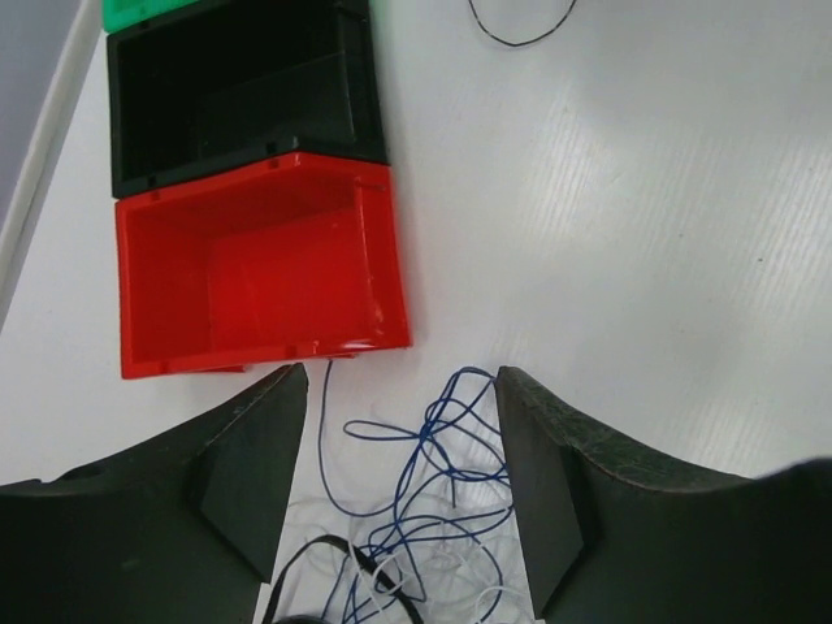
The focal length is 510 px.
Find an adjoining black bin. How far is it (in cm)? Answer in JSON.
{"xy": [224, 85], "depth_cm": 39.9}
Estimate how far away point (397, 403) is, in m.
0.35
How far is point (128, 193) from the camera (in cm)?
32.9
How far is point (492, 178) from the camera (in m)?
0.34
